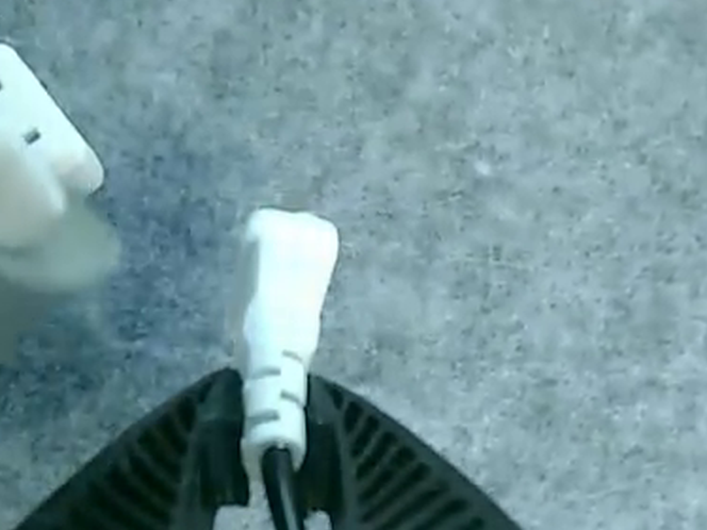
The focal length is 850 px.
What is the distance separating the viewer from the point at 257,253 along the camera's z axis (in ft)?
0.44

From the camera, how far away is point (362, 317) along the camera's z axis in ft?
0.61

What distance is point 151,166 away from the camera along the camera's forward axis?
0.18 meters

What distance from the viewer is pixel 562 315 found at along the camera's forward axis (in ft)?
0.62

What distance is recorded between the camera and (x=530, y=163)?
195 mm

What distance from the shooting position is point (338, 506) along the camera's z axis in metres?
0.11

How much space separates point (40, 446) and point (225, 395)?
71mm

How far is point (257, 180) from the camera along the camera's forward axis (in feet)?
0.61

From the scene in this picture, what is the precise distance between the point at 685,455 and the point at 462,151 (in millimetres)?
80

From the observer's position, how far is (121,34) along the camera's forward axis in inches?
7.44

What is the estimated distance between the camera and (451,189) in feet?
0.63

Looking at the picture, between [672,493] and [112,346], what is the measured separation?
0.12 meters

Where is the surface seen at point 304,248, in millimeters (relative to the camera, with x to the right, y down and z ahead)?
(-8, -3, 135)

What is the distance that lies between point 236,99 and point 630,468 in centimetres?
11.7

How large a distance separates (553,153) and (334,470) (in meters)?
0.11

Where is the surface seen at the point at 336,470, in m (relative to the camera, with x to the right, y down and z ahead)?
(-0.002, 0.027, 0.112)

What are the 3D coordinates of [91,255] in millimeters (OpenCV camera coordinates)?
(-56, -2, 180)
